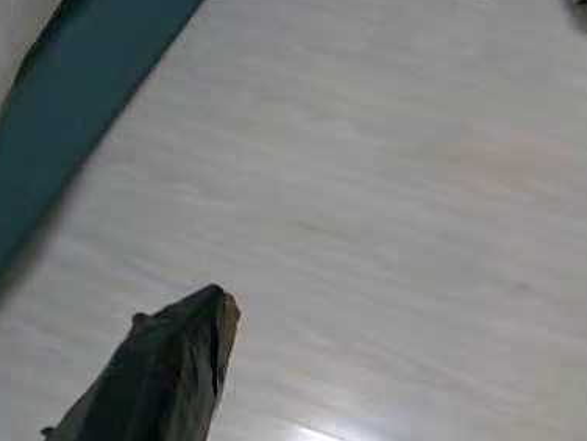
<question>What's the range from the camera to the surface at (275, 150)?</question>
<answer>It's about 92.3 centimeters away.</answer>
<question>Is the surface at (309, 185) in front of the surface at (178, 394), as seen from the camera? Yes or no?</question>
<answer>no</answer>
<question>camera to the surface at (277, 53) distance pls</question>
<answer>Looks like 103.1 centimeters.</answer>
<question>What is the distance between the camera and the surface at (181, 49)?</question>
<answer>Looks like 104.5 centimeters.</answer>
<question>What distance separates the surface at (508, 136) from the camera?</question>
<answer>I'd say 90.6 centimeters.</answer>
